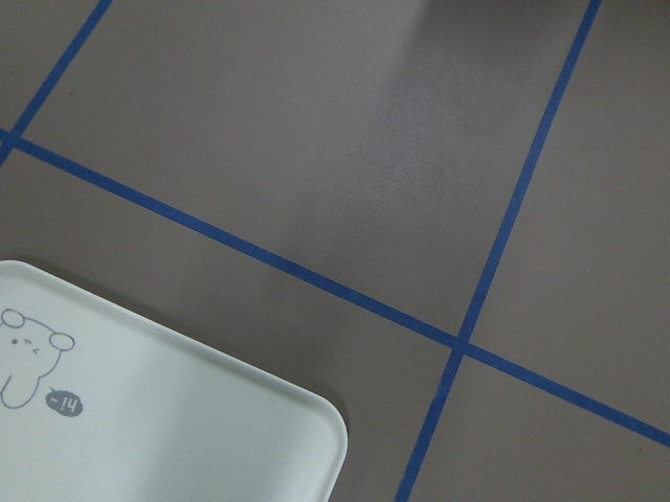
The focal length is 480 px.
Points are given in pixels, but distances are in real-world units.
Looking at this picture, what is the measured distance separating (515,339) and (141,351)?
0.292 metres

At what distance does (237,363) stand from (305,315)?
6.3 cm

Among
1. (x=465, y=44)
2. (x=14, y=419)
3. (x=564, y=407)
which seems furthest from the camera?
(x=465, y=44)

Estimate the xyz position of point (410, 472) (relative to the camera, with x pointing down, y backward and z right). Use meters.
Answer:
(0.168, -0.363, 0.057)

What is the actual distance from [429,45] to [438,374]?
29.0 centimetres

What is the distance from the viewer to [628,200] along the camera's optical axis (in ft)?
1.381

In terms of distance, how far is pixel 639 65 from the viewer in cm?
45.0

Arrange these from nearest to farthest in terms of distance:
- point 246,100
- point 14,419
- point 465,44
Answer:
point 14,419, point 246,100, point 465,44

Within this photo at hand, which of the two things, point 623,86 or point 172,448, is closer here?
point 172,448

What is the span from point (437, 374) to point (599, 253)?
0.175 meters

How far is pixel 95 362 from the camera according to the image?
0.360 m

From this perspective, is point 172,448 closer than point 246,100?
Yes

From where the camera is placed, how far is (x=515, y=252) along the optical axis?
1.326ft

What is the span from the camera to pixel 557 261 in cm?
40.5

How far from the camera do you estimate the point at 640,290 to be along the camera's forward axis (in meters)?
0.405

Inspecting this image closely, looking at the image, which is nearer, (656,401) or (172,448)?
(172,448)

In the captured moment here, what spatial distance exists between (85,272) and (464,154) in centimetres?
32.5

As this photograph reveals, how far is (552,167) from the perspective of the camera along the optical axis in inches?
16.61

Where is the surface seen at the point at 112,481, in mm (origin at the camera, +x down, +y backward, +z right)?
(167, -344, -159)

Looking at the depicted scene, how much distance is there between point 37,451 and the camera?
0.345 metres

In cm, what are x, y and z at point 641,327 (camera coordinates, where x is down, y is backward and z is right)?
(6.5, -39.9, 25.3)

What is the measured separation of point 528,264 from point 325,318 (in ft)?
0.575

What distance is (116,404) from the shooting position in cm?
35.5
